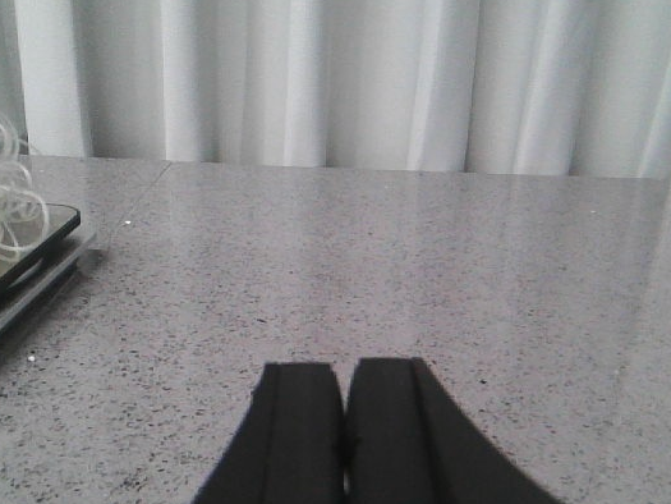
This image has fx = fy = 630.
Camera distance of the spot at column 286, row 470? I need it in inches. Round it.
3 inches
Is the spot at column 497, row 163 nearer the camera than the spot at column 370, row 279 is? Answer yes or no.
no
Quick one: depth of the spot at column 657, row 408? I need it in inches. Round it.
12 inches
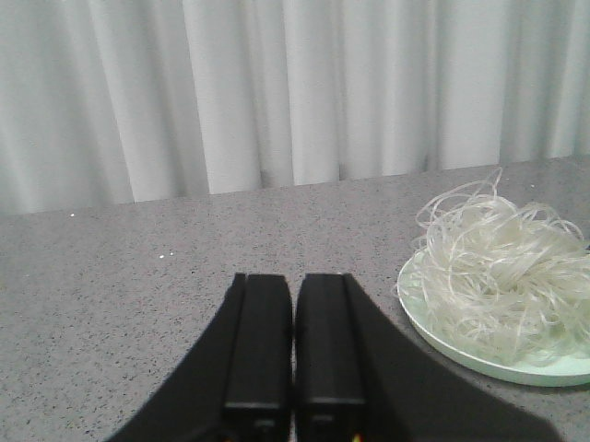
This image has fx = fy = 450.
Camera distance of the spot at column 365, row 281? I need it in inches. Round it.
17 inches
Is the spot at column 396, row 264 nearer the camera than the spot at column 253, row 301 is? Answer yes or no.
no
Quick one: depth of the spot at column 205, row 260? I need it in inches. Round it.
20 inches
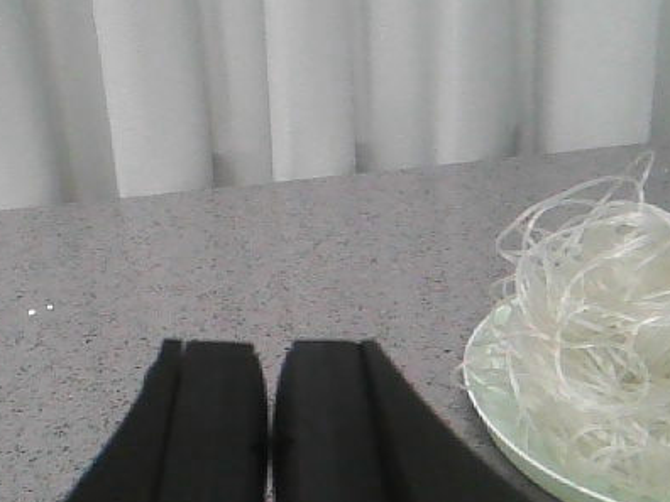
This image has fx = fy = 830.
Camera distance of the spot at column 457, row 176? I need it in inches. Round it.
27 inches
Is the spot at column 367, row 320 nearer the camera than the spot at column 569, row 48 is? Answer yes or no.
yes
Quick one: depth of the spot at column 307, row 403? I need it in inches. Round it.
4 inches
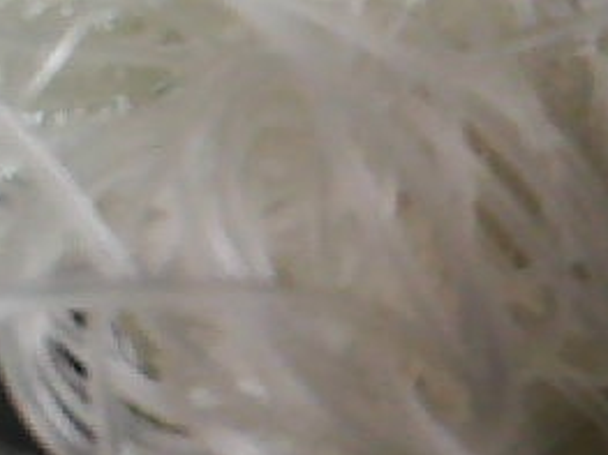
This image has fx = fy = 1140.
Camera distance of the spot at column 361, row 241? I need it in inches. Round it.
4 inches
Quick one: depth of the spot at column 52, row 317? I need it in inches. Round it.
4 inches
